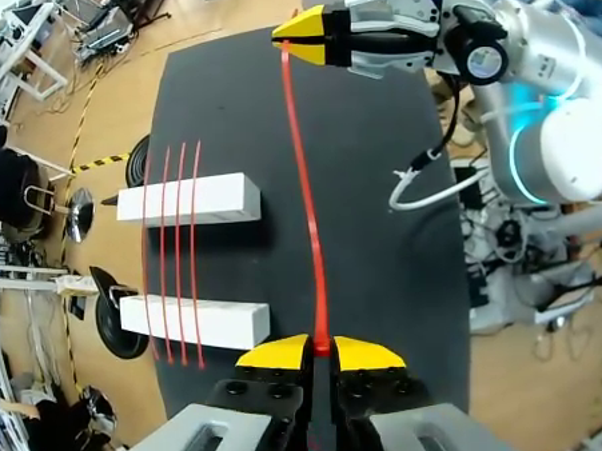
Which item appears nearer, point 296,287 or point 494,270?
point 296,287

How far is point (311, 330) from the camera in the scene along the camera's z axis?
51.4 centimetres

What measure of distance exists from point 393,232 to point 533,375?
1509 mm

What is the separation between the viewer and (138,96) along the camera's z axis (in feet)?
5.318

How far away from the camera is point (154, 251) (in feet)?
1.886

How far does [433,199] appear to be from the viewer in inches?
18.71

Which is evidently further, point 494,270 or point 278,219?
point 494,270

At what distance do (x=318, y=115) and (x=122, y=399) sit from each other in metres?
2.003

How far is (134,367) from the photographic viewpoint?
133.9 centimetres

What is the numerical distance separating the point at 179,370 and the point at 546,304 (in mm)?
1278

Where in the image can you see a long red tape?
[303, 194]

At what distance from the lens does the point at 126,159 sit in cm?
155.0

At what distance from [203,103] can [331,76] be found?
314mm

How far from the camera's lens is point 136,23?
1727 mm

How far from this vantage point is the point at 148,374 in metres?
1.321

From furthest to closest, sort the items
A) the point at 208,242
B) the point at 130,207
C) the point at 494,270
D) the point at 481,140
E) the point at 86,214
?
the point at 86,214 → the point at 481,140 → the point at 494,270 → the point at 208,242 → the point at 130,207

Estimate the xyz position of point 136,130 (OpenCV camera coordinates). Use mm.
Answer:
(-1102, -615, 1572)

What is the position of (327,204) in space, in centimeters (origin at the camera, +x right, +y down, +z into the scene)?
(5.1, -4.0, 54.3)
